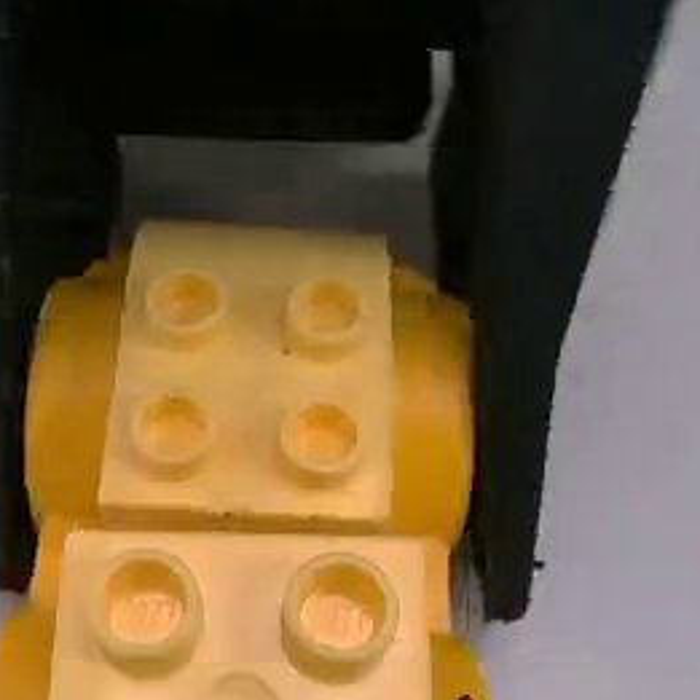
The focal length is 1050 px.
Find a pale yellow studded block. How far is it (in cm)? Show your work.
Location: (250, 403)
Opposite edges: (117, 370), (393, 379)
Size in pixels = sqrt((393 - 117)**2 + (379 - 370)**2) = 276 px
Real size ~ 3.1 cm
Depth = focal length * real size / size in pixels = 1050 * 3.1 / 276 = 11.8 cm
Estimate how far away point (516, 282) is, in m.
0.118
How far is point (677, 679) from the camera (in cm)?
14.6
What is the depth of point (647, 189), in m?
0.186
